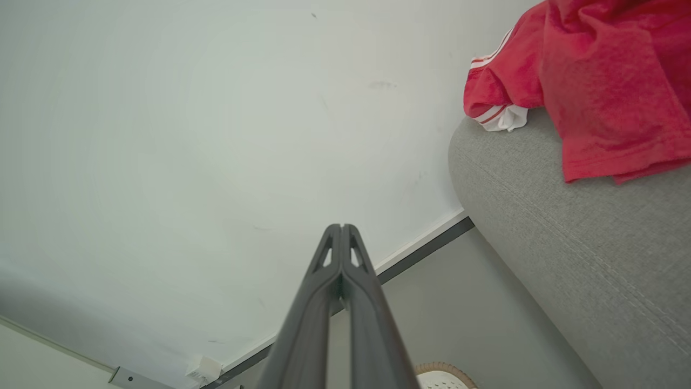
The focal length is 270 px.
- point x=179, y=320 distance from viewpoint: 0.823 meters
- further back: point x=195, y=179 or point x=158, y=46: point x=195, y=179
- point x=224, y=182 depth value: 0.590 meters
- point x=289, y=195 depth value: 0.615 meters
